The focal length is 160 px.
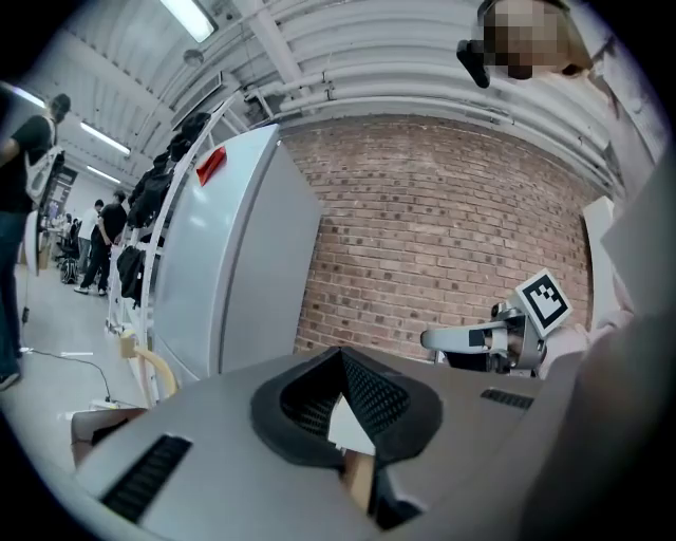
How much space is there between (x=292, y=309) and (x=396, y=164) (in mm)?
1108

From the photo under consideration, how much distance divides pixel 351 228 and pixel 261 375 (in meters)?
0.92

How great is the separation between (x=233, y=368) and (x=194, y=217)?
1.748ft

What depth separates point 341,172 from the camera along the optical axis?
101.7 centimetres

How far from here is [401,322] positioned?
776mm

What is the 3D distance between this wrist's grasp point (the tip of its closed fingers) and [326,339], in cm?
83.0

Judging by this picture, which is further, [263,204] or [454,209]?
[454,209]

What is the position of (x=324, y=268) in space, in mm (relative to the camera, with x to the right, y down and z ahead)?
(-86, -8, 933)

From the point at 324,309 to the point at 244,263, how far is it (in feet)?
1.81

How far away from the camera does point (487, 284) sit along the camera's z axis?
68.1cm

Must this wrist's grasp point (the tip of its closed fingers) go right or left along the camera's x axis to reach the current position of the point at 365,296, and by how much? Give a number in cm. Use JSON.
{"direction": "right", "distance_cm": 13.6}

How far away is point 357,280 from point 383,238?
28.2 centimetres

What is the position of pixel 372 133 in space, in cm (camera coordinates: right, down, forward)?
(25.9, -107.8, 101.7)

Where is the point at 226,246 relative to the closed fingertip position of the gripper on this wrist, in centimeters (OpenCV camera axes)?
(-30.4, -11.6, 25.7)

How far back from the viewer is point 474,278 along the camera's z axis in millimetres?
708

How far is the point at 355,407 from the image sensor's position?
0.09 meters

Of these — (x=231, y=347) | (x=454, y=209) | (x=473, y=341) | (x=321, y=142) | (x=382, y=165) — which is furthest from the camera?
(x=321, y=142)

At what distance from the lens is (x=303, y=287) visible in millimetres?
855

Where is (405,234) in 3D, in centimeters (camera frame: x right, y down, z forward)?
(36.7, -20.4, 84.4)

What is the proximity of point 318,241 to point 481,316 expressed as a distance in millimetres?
1027

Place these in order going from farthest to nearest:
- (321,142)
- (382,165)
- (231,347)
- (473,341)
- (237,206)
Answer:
(321,142), (382,165), (231,347), (237,206), (473,341)

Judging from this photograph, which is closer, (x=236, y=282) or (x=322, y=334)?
(x=236, y=282)

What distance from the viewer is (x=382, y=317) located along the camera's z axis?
806mm

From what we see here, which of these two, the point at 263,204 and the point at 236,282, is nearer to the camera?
the point at 236,282

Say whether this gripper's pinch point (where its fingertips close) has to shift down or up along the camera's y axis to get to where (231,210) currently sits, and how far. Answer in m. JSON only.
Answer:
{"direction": "up", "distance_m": 0.219}

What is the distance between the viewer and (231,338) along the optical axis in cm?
41.7

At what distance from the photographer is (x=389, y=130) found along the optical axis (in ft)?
3.23
